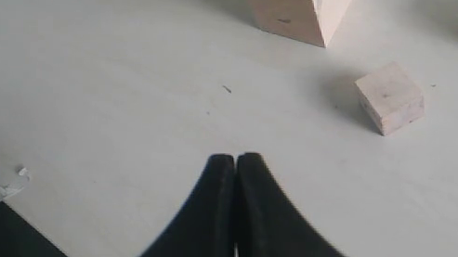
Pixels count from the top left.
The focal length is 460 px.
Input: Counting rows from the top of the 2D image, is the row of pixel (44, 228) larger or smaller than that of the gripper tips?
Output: larger
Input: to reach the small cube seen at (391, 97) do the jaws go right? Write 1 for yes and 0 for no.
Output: 1
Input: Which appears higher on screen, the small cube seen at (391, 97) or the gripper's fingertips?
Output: the small cube seen at (391, 97)
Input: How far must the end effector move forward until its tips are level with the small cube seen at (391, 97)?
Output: 24.2 cm
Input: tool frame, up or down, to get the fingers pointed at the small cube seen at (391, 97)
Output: down
